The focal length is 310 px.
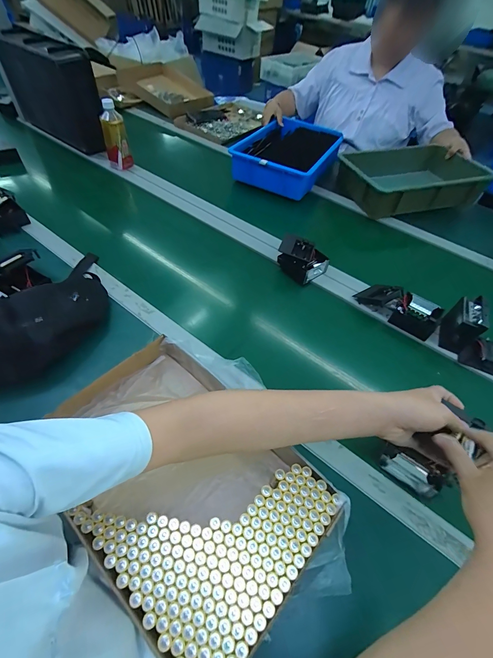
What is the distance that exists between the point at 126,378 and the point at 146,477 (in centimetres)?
16.5

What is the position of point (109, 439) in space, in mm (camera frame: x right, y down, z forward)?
(-132, 106, 293)

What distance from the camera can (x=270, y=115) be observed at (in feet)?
3.984

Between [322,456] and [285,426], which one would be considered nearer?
[285,426]

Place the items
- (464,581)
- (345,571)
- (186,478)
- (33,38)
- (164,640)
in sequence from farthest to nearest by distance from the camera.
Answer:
(33,38) → (186,478) → (345,571) → (164,640) → (464,581)

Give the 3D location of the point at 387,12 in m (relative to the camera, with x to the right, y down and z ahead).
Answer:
(0.493, -1.109, 1.074)

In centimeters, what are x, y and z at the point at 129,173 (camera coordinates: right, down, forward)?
(-39.6, -52.7, 103.8)

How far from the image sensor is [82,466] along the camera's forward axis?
0.874 feet

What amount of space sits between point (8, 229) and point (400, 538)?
1.049 meters

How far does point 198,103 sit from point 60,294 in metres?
1.301

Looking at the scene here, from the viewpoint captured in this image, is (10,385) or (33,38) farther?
(33,38)

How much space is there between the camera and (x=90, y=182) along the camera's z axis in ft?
4.010

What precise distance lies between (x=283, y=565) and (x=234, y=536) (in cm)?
6.4

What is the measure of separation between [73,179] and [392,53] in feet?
4.436

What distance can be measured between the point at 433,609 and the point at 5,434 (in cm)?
42.3

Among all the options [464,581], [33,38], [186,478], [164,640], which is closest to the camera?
[464,581]

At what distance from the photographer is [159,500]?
0.432 m

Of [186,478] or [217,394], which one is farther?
[186,478]

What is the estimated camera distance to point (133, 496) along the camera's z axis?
0.432 meters

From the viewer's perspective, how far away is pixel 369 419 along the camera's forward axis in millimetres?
384

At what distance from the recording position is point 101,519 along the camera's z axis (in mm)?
374

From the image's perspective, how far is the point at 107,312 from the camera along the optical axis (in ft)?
2.033

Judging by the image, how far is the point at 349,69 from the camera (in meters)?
1.258
